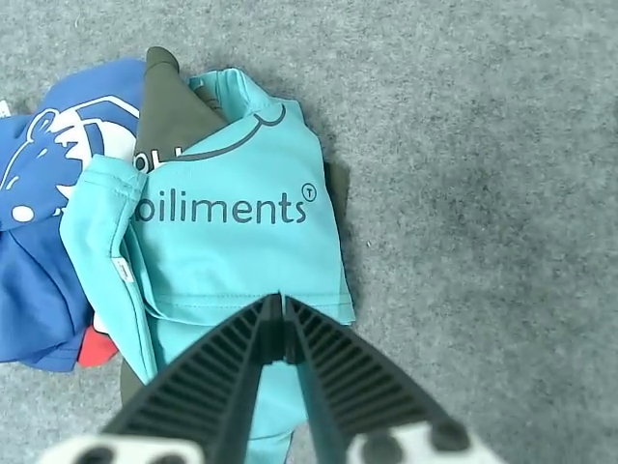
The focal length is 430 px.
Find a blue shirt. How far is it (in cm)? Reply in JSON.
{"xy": [39, 243], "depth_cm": 26.5}
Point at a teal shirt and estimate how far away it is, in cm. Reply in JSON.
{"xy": [242, 233], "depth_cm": 25.3}
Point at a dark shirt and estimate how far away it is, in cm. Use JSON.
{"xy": [169, 101], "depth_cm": 25.2}
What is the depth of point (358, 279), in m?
0.300
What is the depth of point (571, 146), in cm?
29.3
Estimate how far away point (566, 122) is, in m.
0.296
